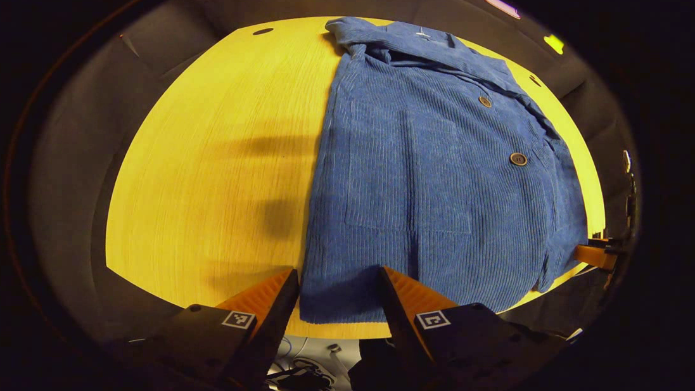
Between the surface at column 322, row 63 and the surface at column 169, row 169, the one lying at greater depth is the surface at column 322, row 63.
Between the surface at column 452, row 224 and the surface at column 443, row 82, the one lying at greater depth is the surface at column 443, row 82.
The 3D distance between the garment seen at column 437, row 174 and the surface at column 443, row 82 comes to 17.0 cm.
From where the picture was taken, the surface at column 358, row 191 is about 16.7 cm away.
The estimated distance from the surface at column 358, row 191 to the surface at column 380, row 222 is 3.4 cm.
